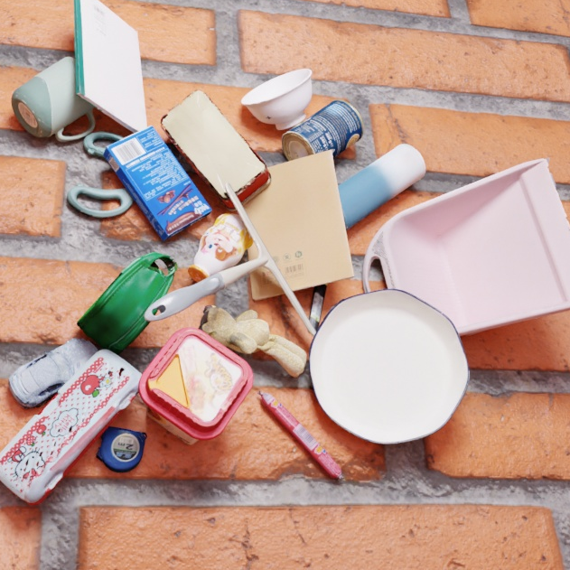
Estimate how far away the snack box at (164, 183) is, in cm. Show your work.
Endpoints: (125, 136), (187, 226)
Physical size ≈ 15.7 cm
Size in the image = √((187 - 125)² + (226 - 136)²) = 109 px
Focal length ≈ 830 px
Depth = focal length · physical size / size in the image = 830 · 15.7 / 109 = 119.6 cm
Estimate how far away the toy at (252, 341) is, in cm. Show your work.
Endpoints: (203, 311), (306, 363)
Physical size ≈ 15.5 cm
Size in the image = √((306 - 203)² + (363 - 311)²) = 115 px
Depth = focal length · physical size / size in the image = 830 · 15.5 / 115 = 111.9 cm
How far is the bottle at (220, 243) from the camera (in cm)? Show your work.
Endpoints: (188, 271), (252, 241)
Physical size ≈ 9.9 cm
Size in the image = √((252 - 188)² + (271 - 241)²) = 71 px
Depth = focal length · physical size / size in the image = 830 · 9.9 / 71 = 115.7 cm
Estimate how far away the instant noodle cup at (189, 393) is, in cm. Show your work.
Endpoints: (222, 344), (164, 428)
Physical size ≈ 12.5 cm
Size in the image = √((222 - 164)² + (428 - 344)²) = 102 px
Depth = focal length · physical size / size in the image = 830 · 12.5 / 102 = 101.7 cm
